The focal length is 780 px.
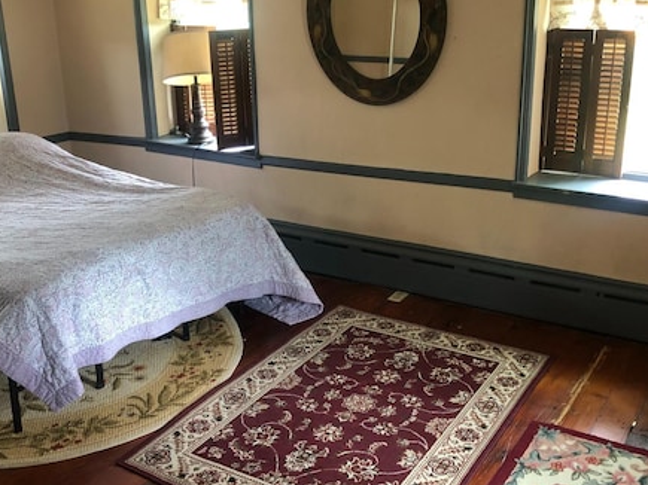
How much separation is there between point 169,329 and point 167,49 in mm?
2037

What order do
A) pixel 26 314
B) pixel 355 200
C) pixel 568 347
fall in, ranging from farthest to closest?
1. pixel 355 200
2. pixel 568 347
3. pixel 26 314

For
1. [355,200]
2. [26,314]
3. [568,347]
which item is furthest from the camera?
[355,200]

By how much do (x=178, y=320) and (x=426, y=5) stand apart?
6.55ft

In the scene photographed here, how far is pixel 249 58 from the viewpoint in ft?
15.2

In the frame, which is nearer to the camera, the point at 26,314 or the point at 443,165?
the point at 26,314

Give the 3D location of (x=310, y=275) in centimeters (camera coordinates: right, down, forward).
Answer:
(-8, 21, 475)

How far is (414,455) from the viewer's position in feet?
9.61

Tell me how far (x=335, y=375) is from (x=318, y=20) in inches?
78.1

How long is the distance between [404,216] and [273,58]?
47.5 inches

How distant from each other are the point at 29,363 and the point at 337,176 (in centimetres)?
215

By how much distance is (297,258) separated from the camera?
4802 millimetres

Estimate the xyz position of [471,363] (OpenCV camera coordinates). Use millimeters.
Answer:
(682, 562, 3593)

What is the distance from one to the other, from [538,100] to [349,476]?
2145 millimetres

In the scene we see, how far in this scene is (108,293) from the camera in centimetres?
320

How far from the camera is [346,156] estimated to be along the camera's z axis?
4.44m

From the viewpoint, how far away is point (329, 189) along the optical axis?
4.56 m

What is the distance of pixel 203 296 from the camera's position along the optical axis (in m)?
3.63

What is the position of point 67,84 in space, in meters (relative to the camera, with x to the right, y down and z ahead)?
(-1.80, -1.12, 5.45)

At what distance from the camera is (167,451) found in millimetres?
2990

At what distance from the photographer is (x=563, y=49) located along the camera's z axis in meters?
3.83

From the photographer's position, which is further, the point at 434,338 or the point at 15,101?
the point at 15,101

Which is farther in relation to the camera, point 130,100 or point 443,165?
point 130,100
